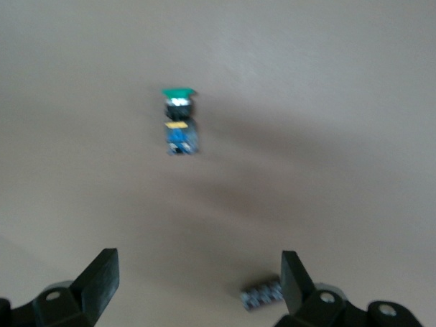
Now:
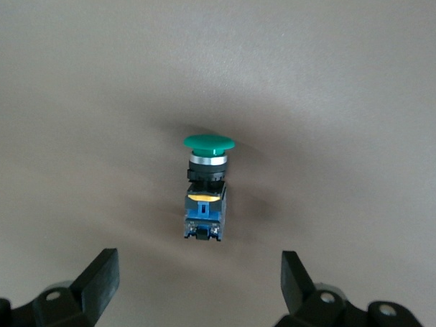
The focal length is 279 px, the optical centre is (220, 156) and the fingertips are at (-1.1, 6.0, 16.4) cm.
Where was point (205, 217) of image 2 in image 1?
[180, 139]
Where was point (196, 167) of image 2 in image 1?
[171, 108]
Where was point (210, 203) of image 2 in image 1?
[182, 129]
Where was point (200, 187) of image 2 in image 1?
[175, 121]
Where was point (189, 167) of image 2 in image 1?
[166, 109]
